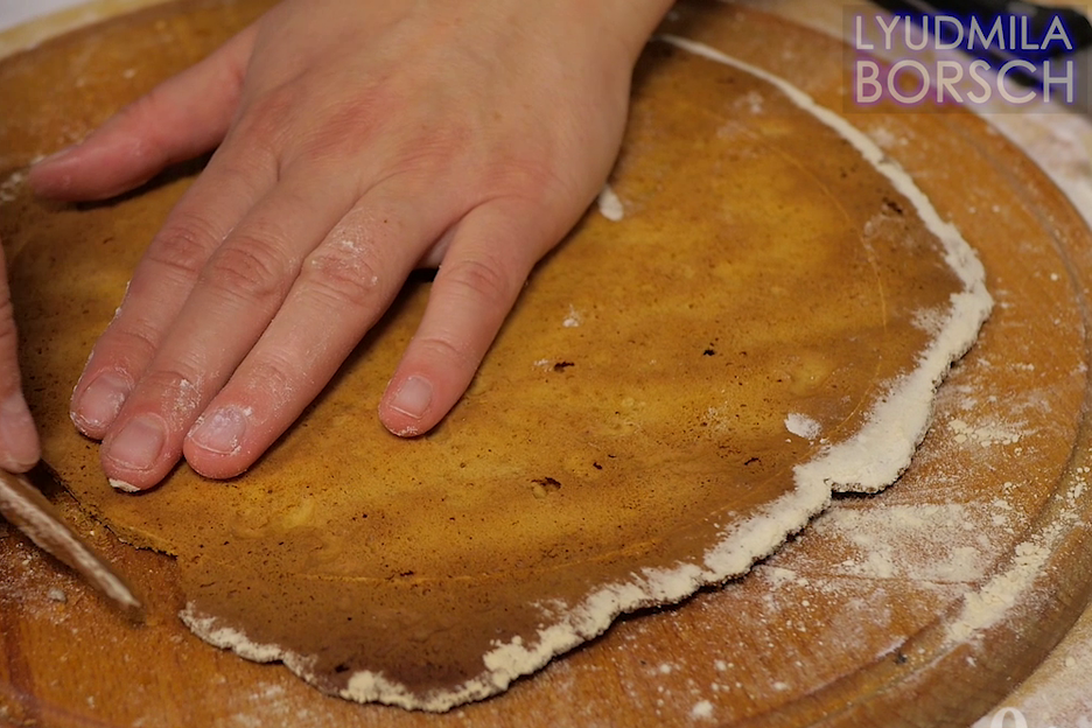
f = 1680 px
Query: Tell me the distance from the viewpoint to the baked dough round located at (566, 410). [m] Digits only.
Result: 0.388
